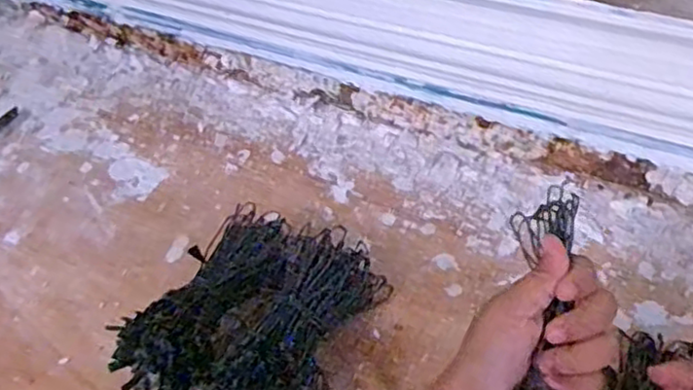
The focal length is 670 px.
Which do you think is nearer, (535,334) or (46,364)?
(535,334)

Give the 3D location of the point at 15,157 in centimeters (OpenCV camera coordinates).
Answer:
(-32.5, -3.8, 68.5)

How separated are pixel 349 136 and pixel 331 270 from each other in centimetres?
19.0

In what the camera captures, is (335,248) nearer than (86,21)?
Yes

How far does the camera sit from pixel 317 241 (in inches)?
19.84

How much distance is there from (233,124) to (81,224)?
170 mm

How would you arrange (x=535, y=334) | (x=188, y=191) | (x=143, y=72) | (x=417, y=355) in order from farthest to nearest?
(x=143, y=72) → (x=188, y=191) → (x=417, y=355) → (x=535, y=334)

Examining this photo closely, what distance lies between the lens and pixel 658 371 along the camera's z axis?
0.368 metres

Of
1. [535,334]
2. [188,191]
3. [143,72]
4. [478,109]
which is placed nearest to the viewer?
[535,334]

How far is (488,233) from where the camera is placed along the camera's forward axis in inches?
21.44

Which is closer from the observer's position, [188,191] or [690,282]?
[690,282]

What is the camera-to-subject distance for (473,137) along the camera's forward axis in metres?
0.599

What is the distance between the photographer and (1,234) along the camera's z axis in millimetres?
609

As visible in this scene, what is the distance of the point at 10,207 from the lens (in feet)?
2.069

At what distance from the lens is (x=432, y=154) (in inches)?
24.06

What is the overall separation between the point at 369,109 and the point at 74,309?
31.1 centimetres

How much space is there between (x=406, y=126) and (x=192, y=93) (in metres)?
0.241

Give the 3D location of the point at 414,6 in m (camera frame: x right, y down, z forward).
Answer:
(0.073, -0.200, 0.704)

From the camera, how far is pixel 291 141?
652 mm

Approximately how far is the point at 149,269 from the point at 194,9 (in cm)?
31.5

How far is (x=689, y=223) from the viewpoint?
0.520 meters

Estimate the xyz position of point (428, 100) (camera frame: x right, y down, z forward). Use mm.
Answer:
(73, -83, 580)

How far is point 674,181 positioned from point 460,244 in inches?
7.02
